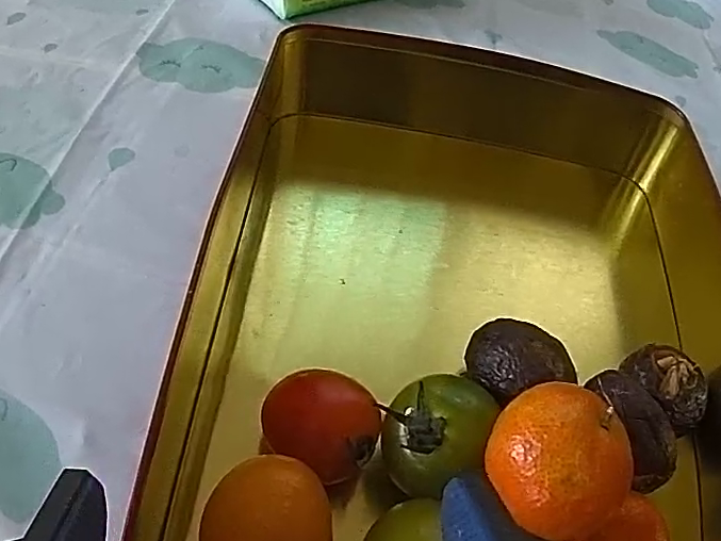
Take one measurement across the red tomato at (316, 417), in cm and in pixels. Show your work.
Actual span ≈ 3.3 cm
Opposite edges: (271, 390), (373, 451)
Span in the image = √((373 − 271)² + (451 − 390)²) = 119 px
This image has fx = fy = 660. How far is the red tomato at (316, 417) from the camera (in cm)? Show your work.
Depth = focal length × actual span ÷ span in the image = 660 × 3.3 ÷ 119 = 18.3 cm
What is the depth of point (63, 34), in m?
0.326
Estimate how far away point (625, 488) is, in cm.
14.0
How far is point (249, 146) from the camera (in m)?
0.216
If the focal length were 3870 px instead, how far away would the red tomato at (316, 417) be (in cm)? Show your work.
Depth = focal length × actual span ÷ span in the image = 3870 × 3.3 ÷ 119 = 107.3 cm
